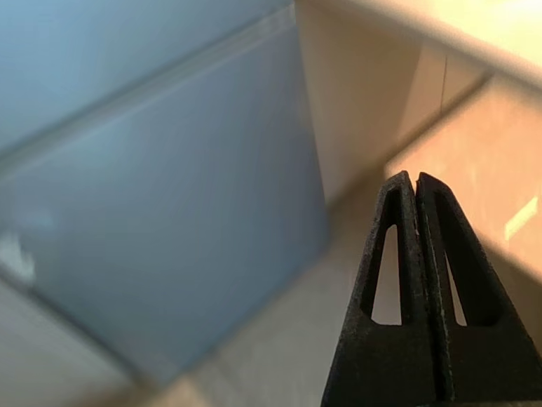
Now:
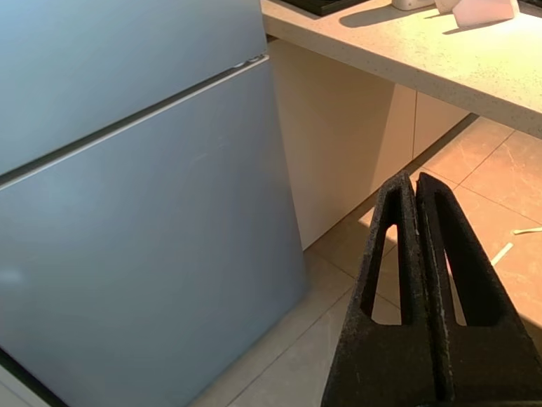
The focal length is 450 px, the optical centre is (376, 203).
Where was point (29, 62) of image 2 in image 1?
[50, 24]
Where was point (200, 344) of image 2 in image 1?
[227, 290]
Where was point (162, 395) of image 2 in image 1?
[192, 335]
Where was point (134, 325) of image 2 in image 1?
[165, 275]
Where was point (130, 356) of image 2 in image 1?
[162, 302]
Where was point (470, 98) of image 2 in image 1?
[505, 69]
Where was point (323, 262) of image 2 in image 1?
[346, 213]
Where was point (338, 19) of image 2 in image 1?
out of view
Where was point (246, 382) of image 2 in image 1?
[270, 325]
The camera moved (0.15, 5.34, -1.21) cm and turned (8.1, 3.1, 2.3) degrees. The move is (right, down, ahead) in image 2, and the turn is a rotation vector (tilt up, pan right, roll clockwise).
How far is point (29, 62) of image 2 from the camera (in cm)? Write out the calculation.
Match in image 1: (50, 24)
Lens distortion: too large to triangulate
Depth by eye ≈ 56.3 cm
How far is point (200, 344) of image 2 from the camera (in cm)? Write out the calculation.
Match in image 1: (227, 290)
Lens distortion: small
Without the rotation = (227, 290) rotated by (-8.1, -3.1, -2.3) degrees = (198, 368)
Shift in y = 368 - 344 = 24 px
Pixels from centre = 368 - 203 = 165 px
Depth = (focal length * move down - pixels from centre * move ahead) / shift = (450 * 5.34 - 165 * (-1.21)) / 24 = (2403 - (-199.65)) / 24 = 2602.65 / 24 = 108.4 cm
